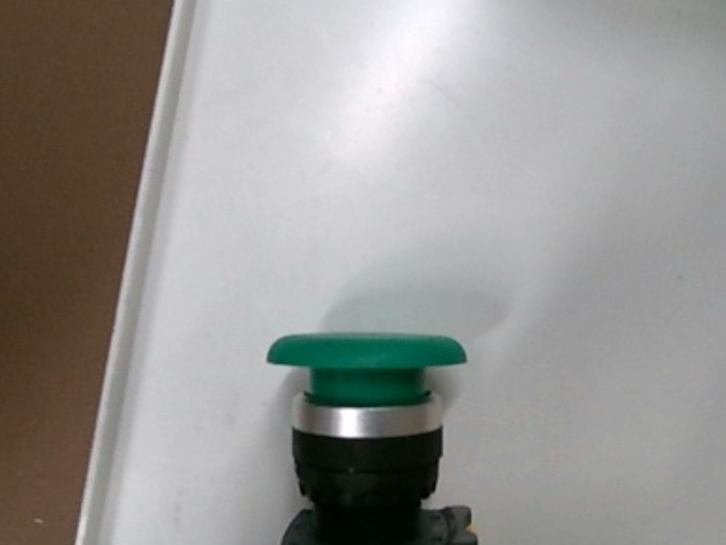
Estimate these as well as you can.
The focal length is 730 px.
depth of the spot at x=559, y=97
17.5 centimetres

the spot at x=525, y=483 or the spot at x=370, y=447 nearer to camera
the spot at x=370, y=447

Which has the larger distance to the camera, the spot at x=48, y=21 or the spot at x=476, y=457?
the spot at x=48, y=21

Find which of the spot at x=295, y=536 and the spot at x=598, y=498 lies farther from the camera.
the spot at x=598, y=498

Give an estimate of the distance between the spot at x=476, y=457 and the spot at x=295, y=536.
5.6 centimetres

